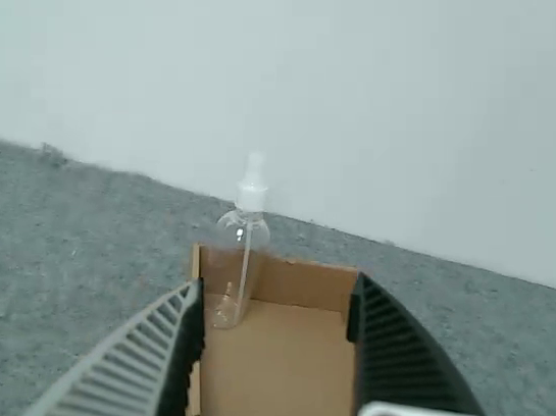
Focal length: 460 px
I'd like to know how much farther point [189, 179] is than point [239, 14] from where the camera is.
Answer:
Roughly 109 mm
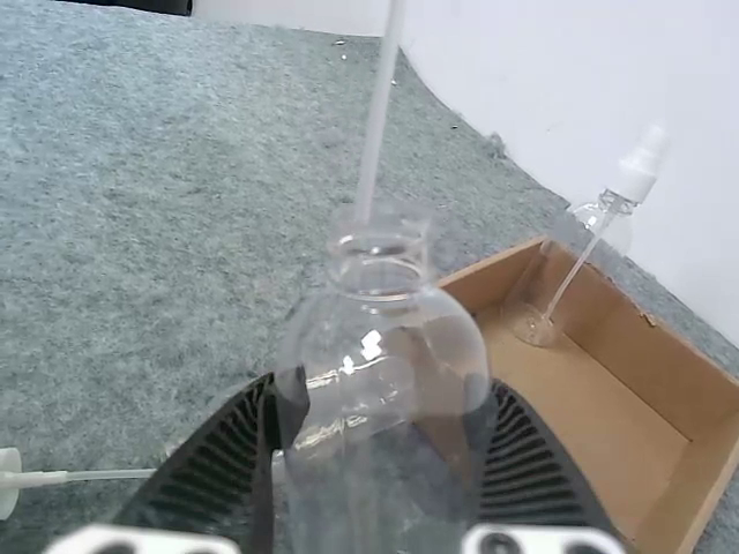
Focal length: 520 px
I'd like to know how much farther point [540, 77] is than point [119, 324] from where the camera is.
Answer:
Roughly 281 mm
